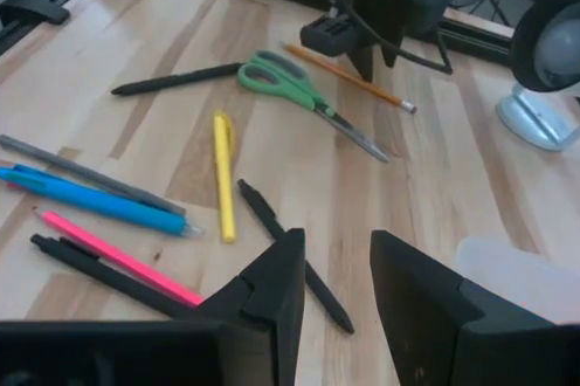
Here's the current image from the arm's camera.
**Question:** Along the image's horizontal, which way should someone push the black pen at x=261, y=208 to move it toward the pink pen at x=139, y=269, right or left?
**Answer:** left

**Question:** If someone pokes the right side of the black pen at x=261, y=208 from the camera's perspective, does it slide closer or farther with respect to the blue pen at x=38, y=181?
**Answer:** closer

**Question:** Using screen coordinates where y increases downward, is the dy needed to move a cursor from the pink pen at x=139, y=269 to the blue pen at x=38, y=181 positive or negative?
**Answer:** negative

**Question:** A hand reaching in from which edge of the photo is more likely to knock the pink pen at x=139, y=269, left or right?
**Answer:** left

